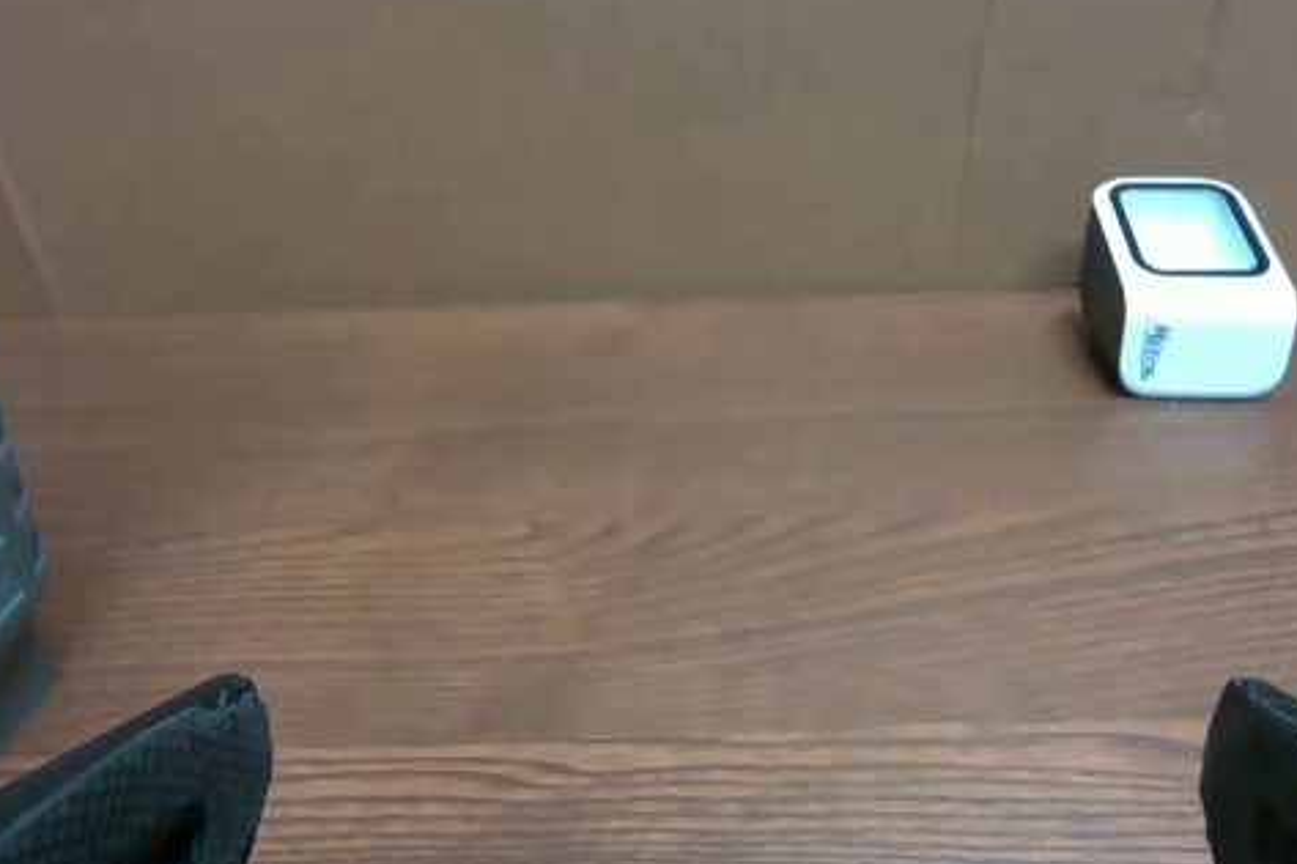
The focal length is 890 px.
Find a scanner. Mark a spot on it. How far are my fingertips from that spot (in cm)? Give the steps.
Where the fingertips would meet: pixel (715, 729), depth ≈ 9.5 cm
Scanner: pixel (1191, 286), depth ≈ 47.0 cm
Forward = object depth − fingertip depth = 47.0 − 9.5 = 37.5 cm
Right of the fingertips ≈ 24.8 cm
Down from the fingertips ≈ -10.1 cm
Total distance = √(forward² + right² + down²) = √(37.5² + 24.8² + (-10.1)²) = 46.1 cm
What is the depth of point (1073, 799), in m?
0.277
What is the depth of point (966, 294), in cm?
62.1
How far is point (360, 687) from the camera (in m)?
0.323
